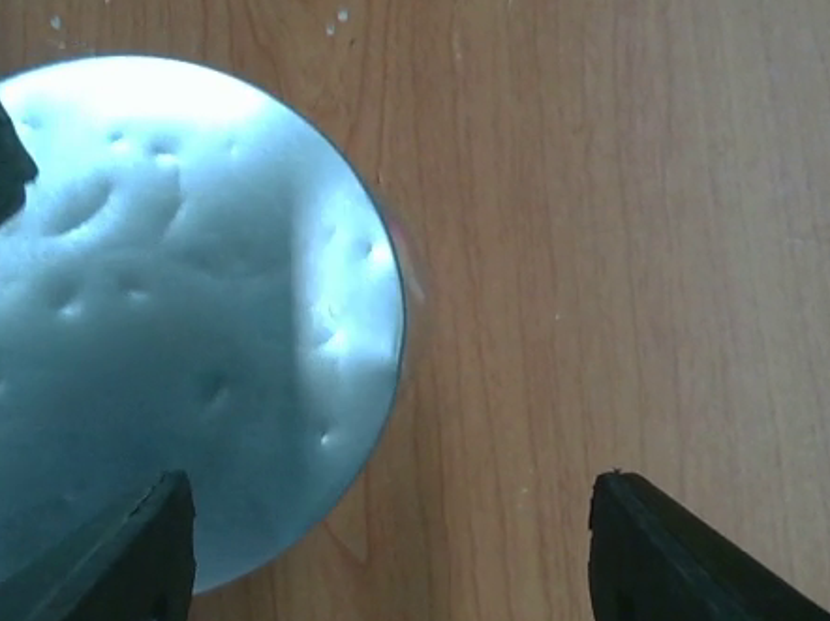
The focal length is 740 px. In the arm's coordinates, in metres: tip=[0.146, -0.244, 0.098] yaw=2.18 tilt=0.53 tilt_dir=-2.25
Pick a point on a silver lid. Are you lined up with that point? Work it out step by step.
Silver lid: pixel (184, 306)
Spot straight below the gripper: (451, 419)
Gap right in the picture: about -0.035 m
Gap up in the picture: about 0.028 m
Picture right, in the arm's axes = (cos(yaw), sin(yaw)) = (cos(2.18), sin(2.18)) = (-0.572, 0.820)
Picture up, in the arm's axes = (-sin(yaw), cos(yaw)) = (-0.820, -0.572)
Move = gap right * picture right + gap up * picture up = -0.035 * (-0.572, 0.820) + 0.028 * (-0.820, -0.572) = (-0.003, -0.045) m
Target = tip + move = (0.146, -0.244) + (-0.003, -0.045) = (0.143, -0.289) m
Length of the move = sqrt((-0.003)^2 + (-0.045)^2) = 0.045 m
Lined up (within 0.02 m)? 0.045 >= 0.02, so no
